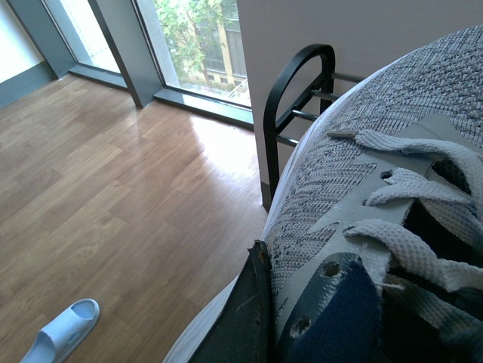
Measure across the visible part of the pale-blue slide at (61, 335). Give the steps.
Physical size: about 9.9 cm
Opposite edges: (48, 323), (75, 348)
Apparent size = sqrt((75 - 48)^2 + (348 - 323)^2) = 37 px
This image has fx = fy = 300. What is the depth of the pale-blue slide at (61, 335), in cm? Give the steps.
Depth = focal length * physical size / apparent size = 300 * 9.9 / 37 = 80.3 cm
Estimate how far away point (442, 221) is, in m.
0.084
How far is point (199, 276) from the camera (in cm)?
93.7
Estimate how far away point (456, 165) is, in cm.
8.9
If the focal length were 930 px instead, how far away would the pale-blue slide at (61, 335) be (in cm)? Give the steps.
Depth = focal length * physical size / apparent size = 930 * 9.9 / 37 = 248.8 cm
